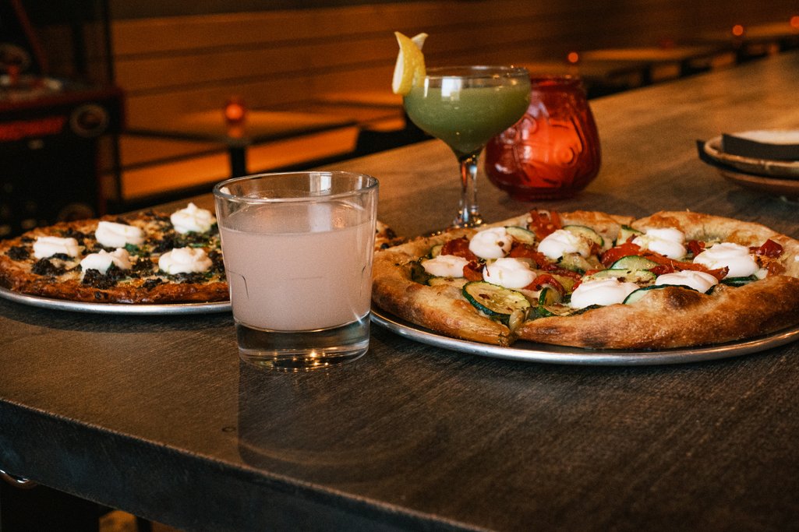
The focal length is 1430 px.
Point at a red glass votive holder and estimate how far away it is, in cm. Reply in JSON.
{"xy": [547, 145], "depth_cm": 120.1}
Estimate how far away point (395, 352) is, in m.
0.849
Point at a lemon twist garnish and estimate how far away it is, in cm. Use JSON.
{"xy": [408, 63], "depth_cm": 107.8}
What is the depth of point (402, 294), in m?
0.861
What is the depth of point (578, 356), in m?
0.801
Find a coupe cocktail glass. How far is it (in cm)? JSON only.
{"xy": [469, 118], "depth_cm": 108.3}
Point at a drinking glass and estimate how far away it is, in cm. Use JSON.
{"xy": [299, 264], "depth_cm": 81.1}
